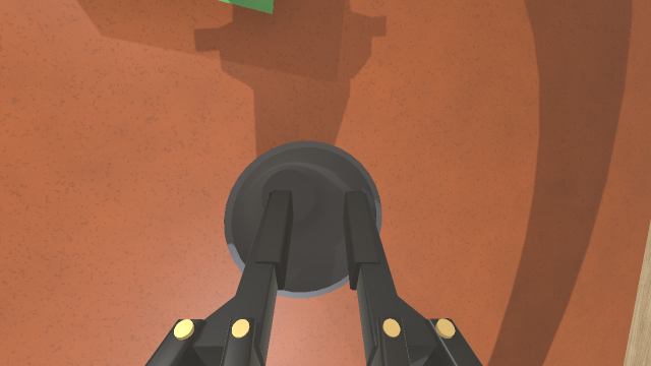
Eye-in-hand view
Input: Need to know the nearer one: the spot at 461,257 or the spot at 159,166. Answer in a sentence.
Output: Looking at the spot at 461,257 and the spot at 159,166, what sits nearer the lens is the spot at 159,166.
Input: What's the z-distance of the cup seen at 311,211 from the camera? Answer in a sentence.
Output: The cup seen at 311,211 has a depth from the camera of 21.1 cm.
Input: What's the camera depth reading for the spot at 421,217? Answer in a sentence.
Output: The camera is separated from the spot at 421,217 by 24.6 cm.
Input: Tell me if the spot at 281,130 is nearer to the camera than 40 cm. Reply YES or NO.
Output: YES
